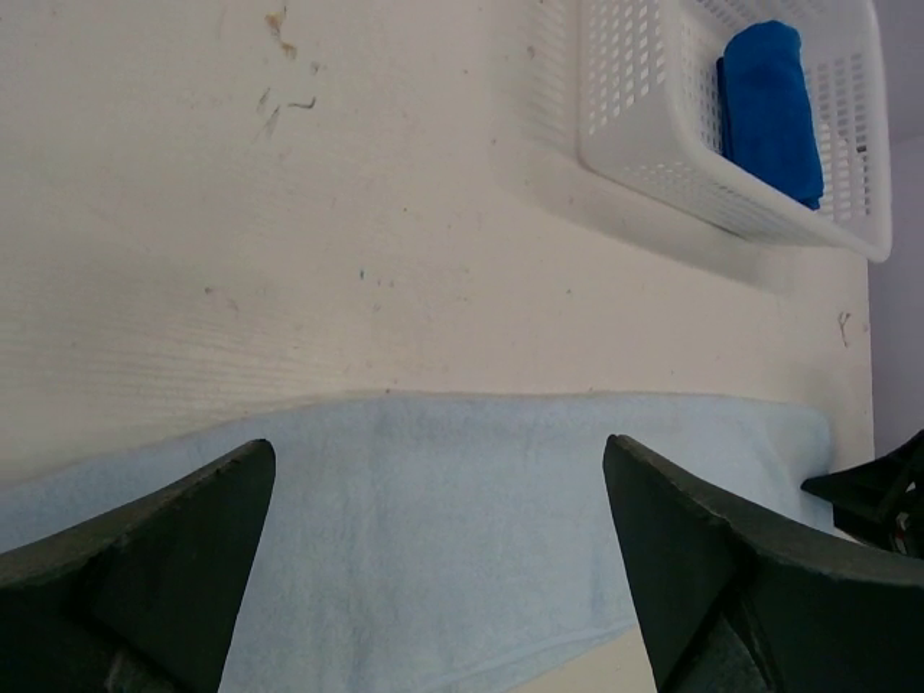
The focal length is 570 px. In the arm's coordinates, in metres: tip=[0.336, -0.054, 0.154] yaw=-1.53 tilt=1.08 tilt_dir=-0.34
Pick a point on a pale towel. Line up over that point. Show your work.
Pale towel: pixel (433, 549)
Going straight down, the gripper lands at: (274, 432)
Offset right in the picture ≈ 0.089 m
Offset up in the picture ≈ -0.064 m
Picture right, in the arm's axes = (cos(yaw), sin(yaw)) = (cos(-1.53), sin(-1.53)) = (0.041, -0.999)
Picture up, in the arm's axes = (-sin(yaw), cos(yaw)) = (0.999, 0.041)
Move = offset right × picture right + offset up × picture up = 0.089 × (0.041, -0.999) + (-0.064) × (0.999, 0.041) = (-0.060, -0.092) m
Target = tip + move = (0.336, -0.054) + (-0.060, -0.092) = (0.276, -0.146) m
Distance to move = √((-0.060)² + (-0.092)²) = 0.110 m
Lined up before moving (within 0.02 m)? 0.110 ≥ 0.02, so no
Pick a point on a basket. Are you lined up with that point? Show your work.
Basket: pixel (635, 101)
Going straight down, the gripper lands at: (274, 432)
Offset right in the picture ≈ 0.188 m
Offset up in the picture ≈ 0.199 m
Picture right, in the arm's axes = (cos(yaw), sin(yaw)) = (cos(-1.53), sin(-1.53)) = (0.041, -0.999)
Picture up, in the arm's axes = (-sin(yaw), cos(yaw)) = (0.999, 0.041)
Move = offset right × picture right + offset up × picture up = 0.188 × (0.041, -0.999) + 0.199 × (0.999, 0.041) = (0.207, -0.180) m
Target = tip + move = (0.336, -0.054) + (0.207, -0.180) = (0.543, -0.234) m
Distance to move = √(0.207² + (-0.180)²) = 0.274 m
Lined up (within 0.02 m)? 0.274 ≥ 0.02, so no
